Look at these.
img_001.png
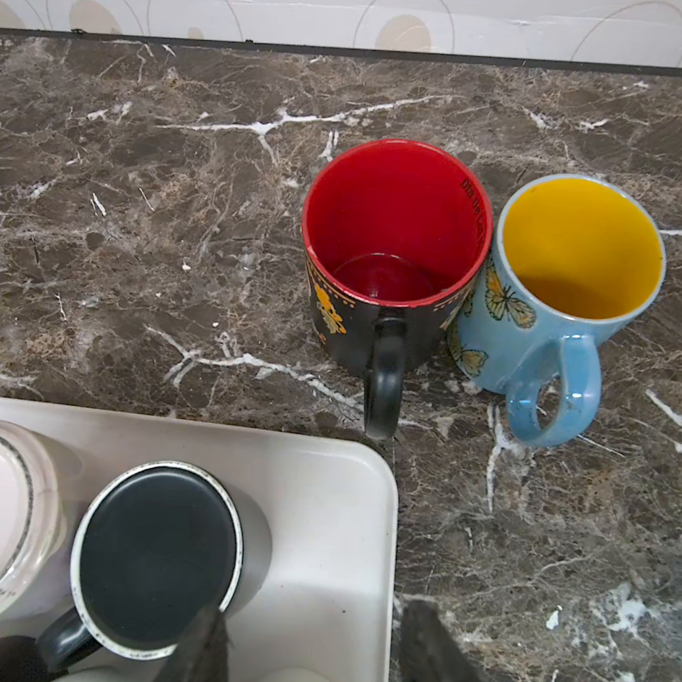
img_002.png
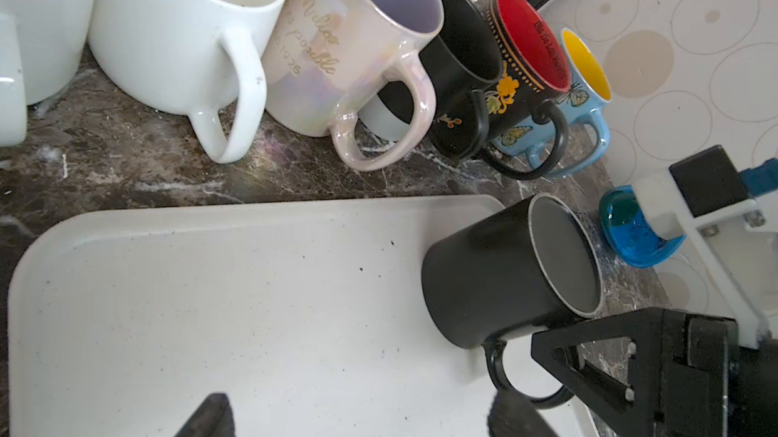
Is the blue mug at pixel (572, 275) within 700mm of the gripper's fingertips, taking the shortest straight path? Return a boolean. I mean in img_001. true
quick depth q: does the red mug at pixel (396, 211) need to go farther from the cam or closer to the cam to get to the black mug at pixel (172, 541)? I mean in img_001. closer
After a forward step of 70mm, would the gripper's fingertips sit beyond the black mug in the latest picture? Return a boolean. false
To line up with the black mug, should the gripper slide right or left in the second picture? right
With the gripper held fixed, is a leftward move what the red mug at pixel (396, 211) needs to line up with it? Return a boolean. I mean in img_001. true
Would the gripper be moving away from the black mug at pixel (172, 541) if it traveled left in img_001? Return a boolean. false
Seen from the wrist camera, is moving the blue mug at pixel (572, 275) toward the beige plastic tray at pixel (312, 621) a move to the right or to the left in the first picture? left
